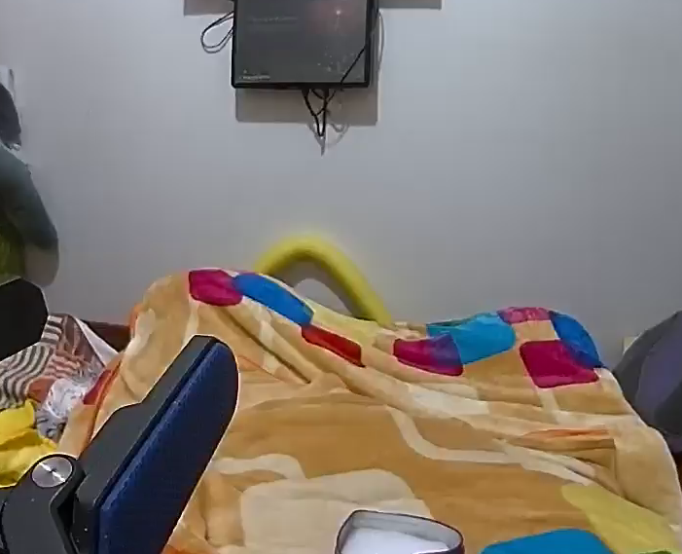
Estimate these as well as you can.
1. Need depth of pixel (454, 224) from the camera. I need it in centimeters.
166.7 cm
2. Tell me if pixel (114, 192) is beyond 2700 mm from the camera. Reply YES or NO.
NO
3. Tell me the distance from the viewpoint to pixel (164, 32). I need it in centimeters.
165.4 cm
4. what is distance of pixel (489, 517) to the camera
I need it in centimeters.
50.0 cm
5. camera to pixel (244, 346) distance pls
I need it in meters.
0.906 m
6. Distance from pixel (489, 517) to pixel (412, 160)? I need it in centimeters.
126.0 cm
